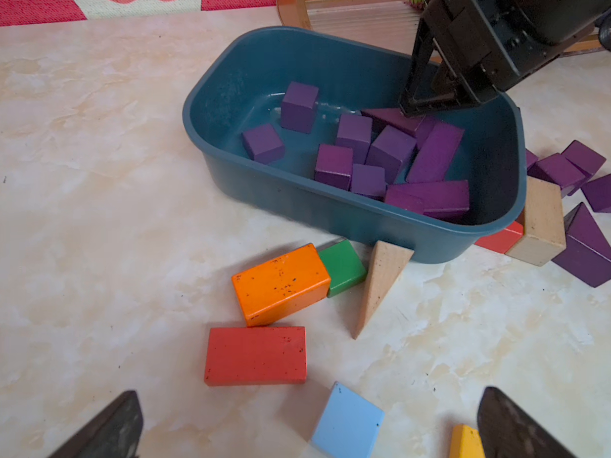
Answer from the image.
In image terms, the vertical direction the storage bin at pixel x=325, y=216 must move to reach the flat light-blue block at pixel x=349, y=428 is down.
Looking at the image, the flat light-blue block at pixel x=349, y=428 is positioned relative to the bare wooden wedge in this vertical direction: down.
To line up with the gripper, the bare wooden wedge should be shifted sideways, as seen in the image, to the left.
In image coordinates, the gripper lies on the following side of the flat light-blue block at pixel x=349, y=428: left.
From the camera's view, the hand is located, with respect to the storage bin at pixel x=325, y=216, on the left.
